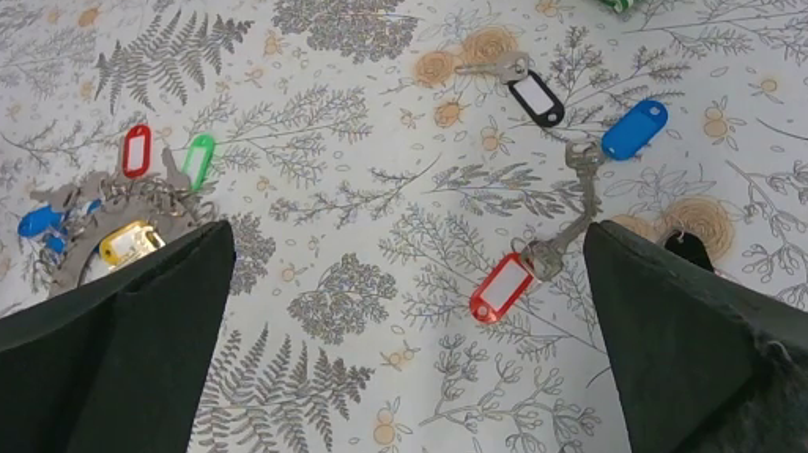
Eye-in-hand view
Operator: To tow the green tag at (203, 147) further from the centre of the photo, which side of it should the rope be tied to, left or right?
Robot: left
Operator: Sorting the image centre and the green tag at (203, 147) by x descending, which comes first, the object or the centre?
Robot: the centre
